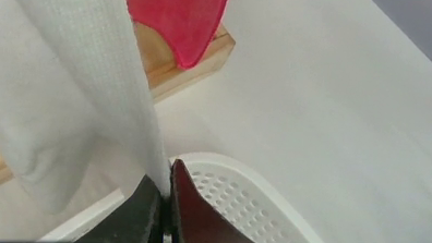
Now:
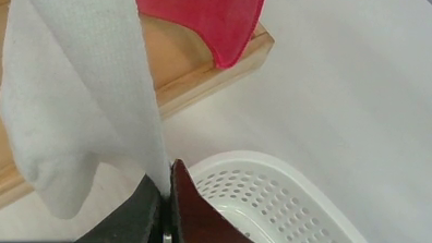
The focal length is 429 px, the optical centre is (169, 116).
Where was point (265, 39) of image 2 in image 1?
[226, 41]
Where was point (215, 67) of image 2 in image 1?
[176, 67]
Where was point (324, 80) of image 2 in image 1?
[283, 83]
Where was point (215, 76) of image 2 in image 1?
[176, 76]
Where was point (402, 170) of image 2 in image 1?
[356, 172]
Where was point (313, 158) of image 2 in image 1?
[272, 160]
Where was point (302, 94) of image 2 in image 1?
[262, 96]
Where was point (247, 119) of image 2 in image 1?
[207, 120]
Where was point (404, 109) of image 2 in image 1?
[358, 113]
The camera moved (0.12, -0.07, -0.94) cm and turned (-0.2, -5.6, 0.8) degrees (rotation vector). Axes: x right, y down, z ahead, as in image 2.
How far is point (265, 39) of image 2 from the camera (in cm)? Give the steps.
Match in image 1: (226, 41)
Lens distortion: small
Corrected for the turn = (226, 41) rotated by (0.2, 5.6, -0.8) degrees = (268, 37)
Disparity in x = 268 − 265 = 3 px, too small to triangulate
Estimated depth ≈ 46.1 cm
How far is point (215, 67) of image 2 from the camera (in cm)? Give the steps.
Match in image 1: (176, 67)
Lens distortion: small
Corrected for the turn = (176, 67) rotated by (0.2, 5.6, -0.8) degrees = (217, 65)
Disparity in x = 217 − 215 = 2 px, too small to triangulate
Estimated depth ≈ 43.8 cm
